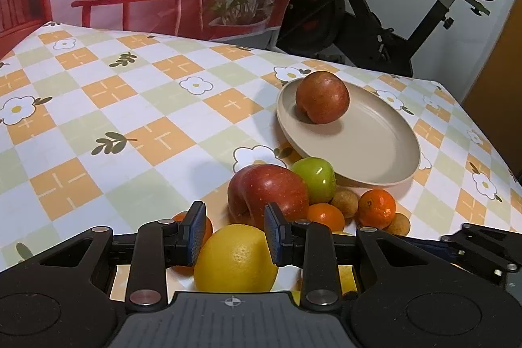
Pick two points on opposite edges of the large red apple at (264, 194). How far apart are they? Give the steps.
True size ≈ 6.1 cm
Edges: (228, 205), (304, 184)
Apparent size = √((304 - 228)² + (205 - 184)²) = 79 px
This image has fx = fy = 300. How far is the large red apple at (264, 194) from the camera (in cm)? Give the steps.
Distance = focal length · true size / apparent size = 300 · 6.1 / 79 = 23.2 cm
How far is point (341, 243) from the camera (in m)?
0.098
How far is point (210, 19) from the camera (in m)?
1.048
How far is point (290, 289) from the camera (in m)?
0.211
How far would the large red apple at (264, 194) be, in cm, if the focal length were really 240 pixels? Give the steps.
Distance = focal length · true size / apparent size = 240 · 6.1 / 79 = 18.5 cm
